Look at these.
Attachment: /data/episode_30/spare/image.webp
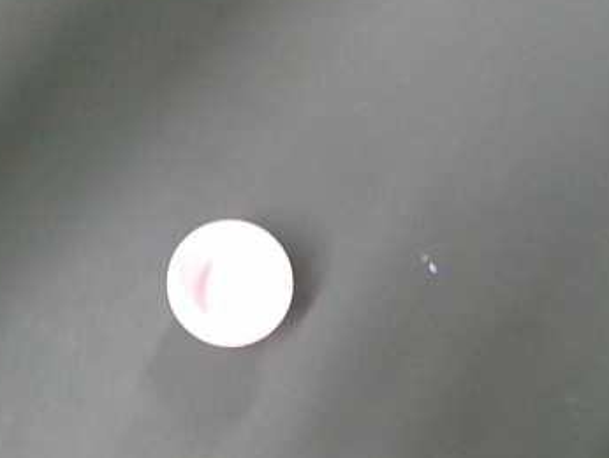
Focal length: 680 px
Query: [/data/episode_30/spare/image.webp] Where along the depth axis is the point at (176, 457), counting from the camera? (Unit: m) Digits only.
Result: 0.489
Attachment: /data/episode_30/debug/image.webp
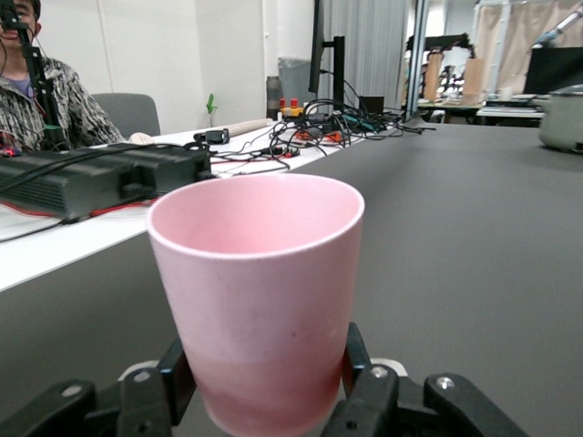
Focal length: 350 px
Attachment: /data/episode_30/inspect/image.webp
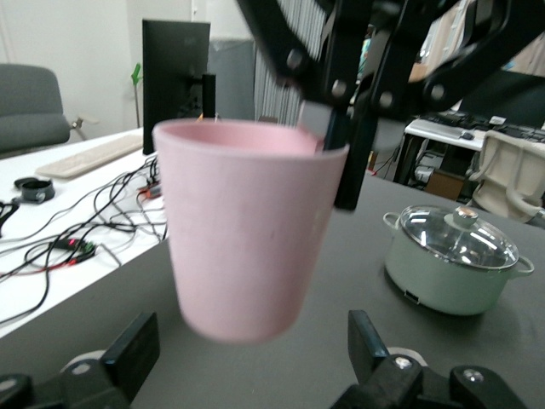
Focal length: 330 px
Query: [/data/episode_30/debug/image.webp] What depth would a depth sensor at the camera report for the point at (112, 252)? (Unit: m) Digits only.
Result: 0.372
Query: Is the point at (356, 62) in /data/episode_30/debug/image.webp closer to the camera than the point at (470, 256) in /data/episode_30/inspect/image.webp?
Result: No.
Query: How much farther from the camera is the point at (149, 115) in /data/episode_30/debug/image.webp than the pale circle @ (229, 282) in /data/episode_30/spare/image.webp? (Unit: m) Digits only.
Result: 1.605
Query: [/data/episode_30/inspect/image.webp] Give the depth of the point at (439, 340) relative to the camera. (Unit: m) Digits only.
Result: 0.617
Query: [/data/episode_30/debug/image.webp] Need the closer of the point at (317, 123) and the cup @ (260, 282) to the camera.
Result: cup @ (260, 282)
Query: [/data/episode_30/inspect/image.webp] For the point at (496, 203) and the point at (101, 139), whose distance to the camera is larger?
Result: point at (496, 203)
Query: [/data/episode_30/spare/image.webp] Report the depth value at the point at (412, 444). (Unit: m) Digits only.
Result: 0.504
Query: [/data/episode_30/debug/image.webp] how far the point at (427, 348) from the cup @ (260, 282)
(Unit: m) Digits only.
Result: 0.186
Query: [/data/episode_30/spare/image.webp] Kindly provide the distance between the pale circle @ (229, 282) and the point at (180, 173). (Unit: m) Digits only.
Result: 0.092
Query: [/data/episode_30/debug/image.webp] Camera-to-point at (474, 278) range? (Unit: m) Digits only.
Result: 0.315
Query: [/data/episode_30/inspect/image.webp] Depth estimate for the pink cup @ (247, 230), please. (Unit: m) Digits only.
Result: 0.115
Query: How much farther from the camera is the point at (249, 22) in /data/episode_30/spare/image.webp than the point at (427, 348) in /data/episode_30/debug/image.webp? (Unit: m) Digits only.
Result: 0.310
